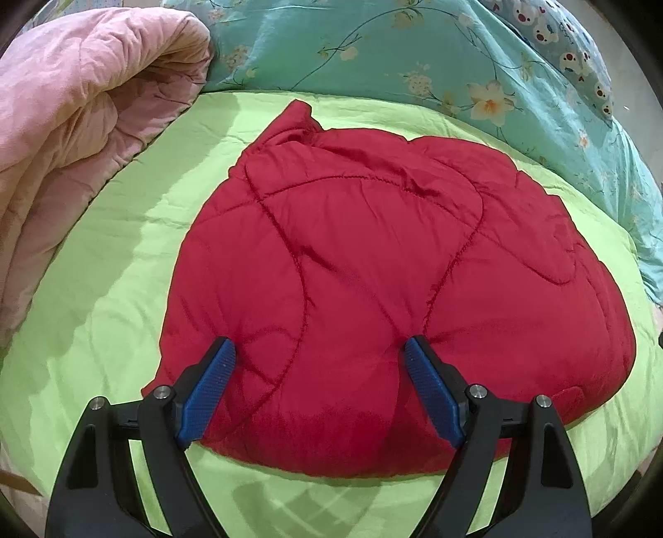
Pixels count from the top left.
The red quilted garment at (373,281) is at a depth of 0.122 metres.
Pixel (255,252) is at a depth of 0.132 metres.
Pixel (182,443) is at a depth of 0.054 metres.
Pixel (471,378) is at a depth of 0.103 metres.
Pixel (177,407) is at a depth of 0.063 metres.
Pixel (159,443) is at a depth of 0.047 metres.
